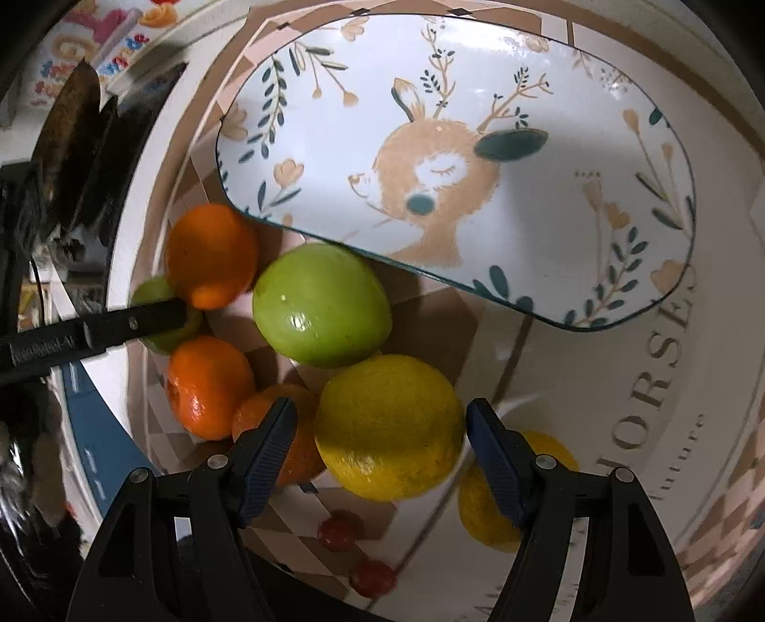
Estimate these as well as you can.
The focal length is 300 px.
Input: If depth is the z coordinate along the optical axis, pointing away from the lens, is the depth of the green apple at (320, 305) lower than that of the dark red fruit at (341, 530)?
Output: yes
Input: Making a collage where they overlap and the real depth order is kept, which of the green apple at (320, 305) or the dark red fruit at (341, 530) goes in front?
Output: the green apple
